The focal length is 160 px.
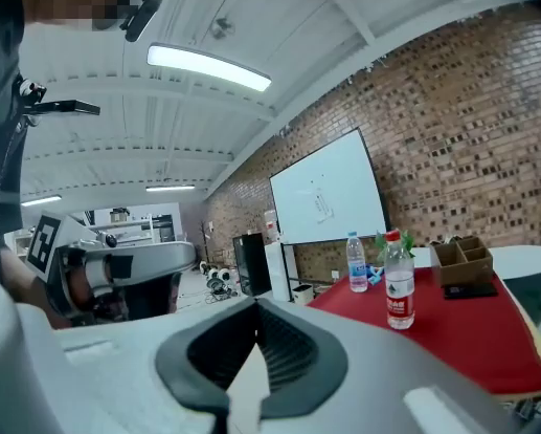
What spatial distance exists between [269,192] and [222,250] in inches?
101.64

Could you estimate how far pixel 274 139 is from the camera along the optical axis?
2.374 m

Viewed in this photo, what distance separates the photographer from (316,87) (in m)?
1.687

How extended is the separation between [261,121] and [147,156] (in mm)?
2240

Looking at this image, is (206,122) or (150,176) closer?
(206,122)

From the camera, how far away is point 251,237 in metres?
2.690

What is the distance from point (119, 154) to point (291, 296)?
12.376 feet

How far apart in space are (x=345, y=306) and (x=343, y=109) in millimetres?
1913

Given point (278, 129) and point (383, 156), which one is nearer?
point (383, 156)

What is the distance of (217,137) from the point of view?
2780mm

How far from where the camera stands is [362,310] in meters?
0.402

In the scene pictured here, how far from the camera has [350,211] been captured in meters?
1.336

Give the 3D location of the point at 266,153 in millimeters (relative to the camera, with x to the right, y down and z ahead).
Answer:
(-61, -1066, 2560)

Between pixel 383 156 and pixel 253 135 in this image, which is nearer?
pixel 383 156

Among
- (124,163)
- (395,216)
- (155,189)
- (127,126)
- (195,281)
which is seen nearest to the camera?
(395,216)

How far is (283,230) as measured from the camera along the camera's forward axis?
6.508ft

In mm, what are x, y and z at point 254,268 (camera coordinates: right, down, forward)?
(-264, 893, 2625)

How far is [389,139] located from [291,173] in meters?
1.073

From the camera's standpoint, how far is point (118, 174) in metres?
2.752

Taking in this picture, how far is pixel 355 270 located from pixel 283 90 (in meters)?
2.523

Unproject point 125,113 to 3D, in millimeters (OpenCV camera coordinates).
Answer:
(-1987, -1468, 1453)

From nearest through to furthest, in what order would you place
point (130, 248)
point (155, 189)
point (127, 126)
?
point (130, 248)
point (127, 126)
point (155, 189)

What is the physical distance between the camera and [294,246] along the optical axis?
7.522ft
